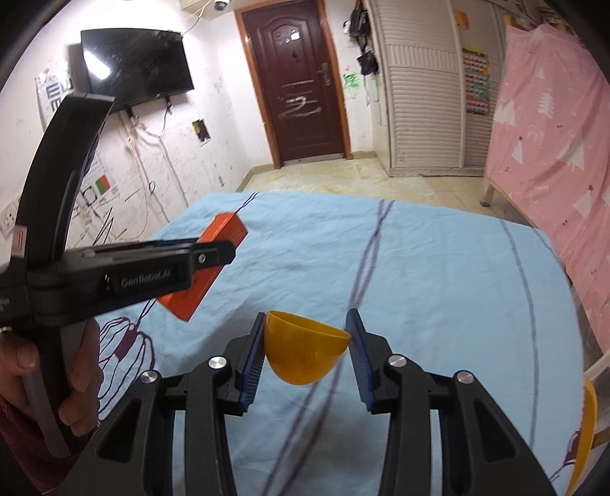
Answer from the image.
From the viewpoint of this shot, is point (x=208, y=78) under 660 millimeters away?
No.
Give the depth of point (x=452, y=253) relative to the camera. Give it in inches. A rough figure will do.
Looks like 8 inches.
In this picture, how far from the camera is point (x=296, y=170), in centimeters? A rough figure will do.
The camera is 244 centimeters from point (x=296, y=170).
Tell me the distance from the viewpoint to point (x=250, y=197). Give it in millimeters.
365 millimeters, roughly.
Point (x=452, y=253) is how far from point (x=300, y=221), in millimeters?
Roughly 179 millimeters.
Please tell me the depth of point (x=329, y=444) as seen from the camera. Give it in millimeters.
The camera is 106 millimeters from point (x=329, y=444).
